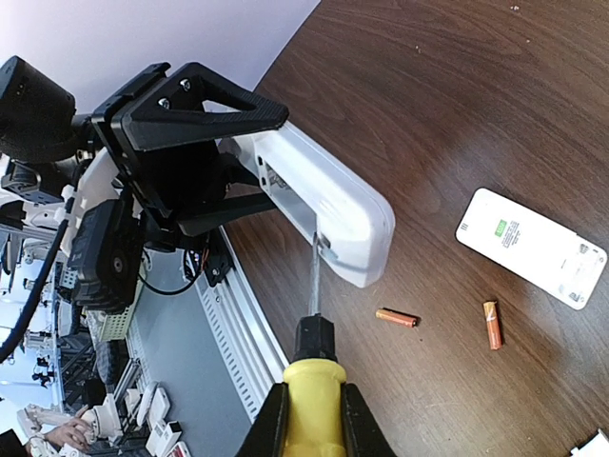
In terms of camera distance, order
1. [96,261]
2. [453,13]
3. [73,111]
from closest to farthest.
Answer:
[96,261]
[73,111]
[453,13]

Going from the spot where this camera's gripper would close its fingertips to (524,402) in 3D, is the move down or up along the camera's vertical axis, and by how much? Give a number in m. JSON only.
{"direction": "down", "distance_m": 0.101}

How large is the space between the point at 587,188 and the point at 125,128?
1.137ft

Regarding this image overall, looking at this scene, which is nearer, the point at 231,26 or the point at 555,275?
the point at 555,275

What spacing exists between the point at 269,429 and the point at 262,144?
0.124m

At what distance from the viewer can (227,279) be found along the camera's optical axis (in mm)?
520

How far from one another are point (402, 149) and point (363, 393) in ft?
0.909

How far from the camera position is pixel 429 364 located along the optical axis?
283 millimetres

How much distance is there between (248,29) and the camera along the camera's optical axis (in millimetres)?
532

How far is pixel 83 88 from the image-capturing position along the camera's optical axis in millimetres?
454

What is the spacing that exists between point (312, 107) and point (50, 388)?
3.698 m

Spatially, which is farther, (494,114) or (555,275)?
(494,114)

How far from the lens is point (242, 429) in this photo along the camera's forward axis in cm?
43.5

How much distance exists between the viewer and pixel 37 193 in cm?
20.9

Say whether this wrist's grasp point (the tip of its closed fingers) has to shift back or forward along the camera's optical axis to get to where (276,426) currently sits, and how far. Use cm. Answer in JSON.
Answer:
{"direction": "back", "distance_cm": 2.7}

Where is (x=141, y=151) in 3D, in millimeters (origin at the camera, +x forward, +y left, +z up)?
(159, 92, 41)

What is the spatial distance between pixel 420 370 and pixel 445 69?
1.090 feet

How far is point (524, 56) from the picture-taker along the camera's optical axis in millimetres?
260

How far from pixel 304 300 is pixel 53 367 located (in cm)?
350.9

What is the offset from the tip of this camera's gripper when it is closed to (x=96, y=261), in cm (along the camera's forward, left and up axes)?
(2.9, 9.6, 3.9)

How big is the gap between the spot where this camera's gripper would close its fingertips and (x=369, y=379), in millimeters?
263

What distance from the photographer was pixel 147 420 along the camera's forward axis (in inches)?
24.84

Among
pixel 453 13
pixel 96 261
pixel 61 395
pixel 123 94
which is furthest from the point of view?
pixel 61 395

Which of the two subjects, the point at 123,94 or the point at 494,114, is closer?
the point at 123,94

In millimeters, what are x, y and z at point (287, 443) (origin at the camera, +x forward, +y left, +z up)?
(62, 5, -49)

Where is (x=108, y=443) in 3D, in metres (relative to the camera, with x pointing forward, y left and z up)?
(0.765, 0.673, -0.724)

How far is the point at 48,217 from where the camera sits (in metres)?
0.381
